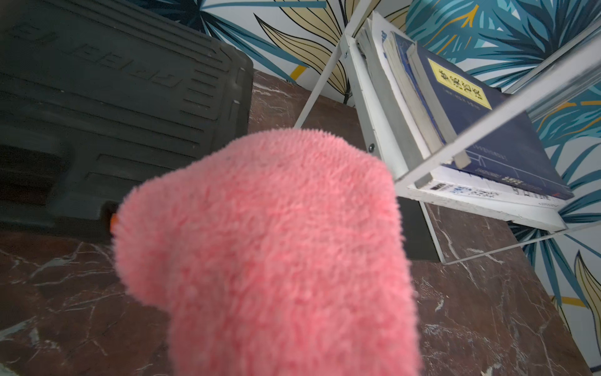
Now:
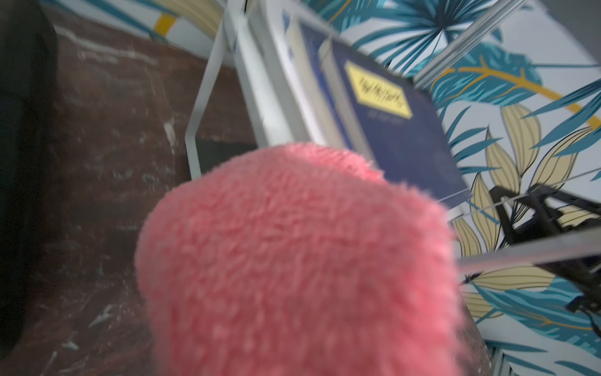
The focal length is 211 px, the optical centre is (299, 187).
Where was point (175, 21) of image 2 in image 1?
[304, 70]
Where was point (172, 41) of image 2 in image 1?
[299, 83]
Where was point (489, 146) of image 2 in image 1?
out of view
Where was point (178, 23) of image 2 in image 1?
[306, 72]
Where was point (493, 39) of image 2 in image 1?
out of view
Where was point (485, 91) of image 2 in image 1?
out of view
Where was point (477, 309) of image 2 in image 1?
out of view
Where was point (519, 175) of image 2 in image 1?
out of view
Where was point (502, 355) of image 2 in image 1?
out of view
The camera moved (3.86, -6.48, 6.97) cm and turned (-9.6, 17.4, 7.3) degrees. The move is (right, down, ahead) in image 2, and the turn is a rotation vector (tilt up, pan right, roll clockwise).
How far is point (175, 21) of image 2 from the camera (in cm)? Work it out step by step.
Same point in image 1: (304, 70)
Lens distortion: small, but non-square pixels can throw off triangulation
Estimated depth ≈ 33.2 cm
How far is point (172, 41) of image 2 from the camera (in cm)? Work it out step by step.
Same point in image 1: (299, 83)
Lens distortion: small, but non-square pixels can throw off triangulation
Estimated depth ≈ 35.4 cm
